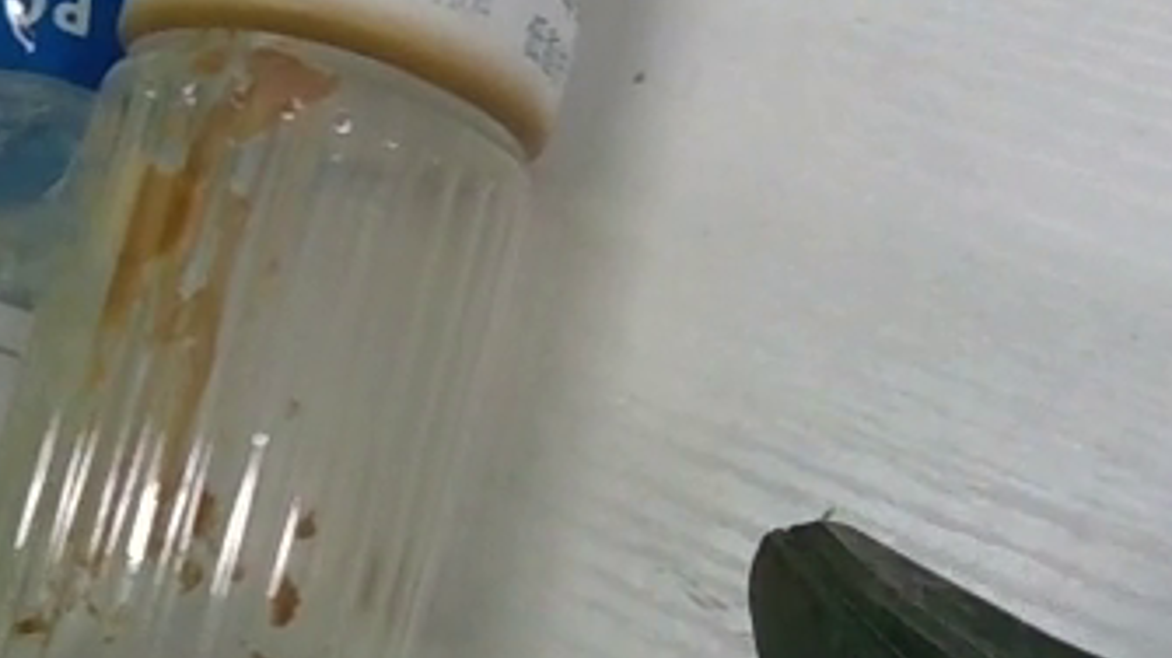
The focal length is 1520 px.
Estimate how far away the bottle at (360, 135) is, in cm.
16.3
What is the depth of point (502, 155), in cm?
16.2
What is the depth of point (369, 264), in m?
0.15
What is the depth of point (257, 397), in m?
0.15
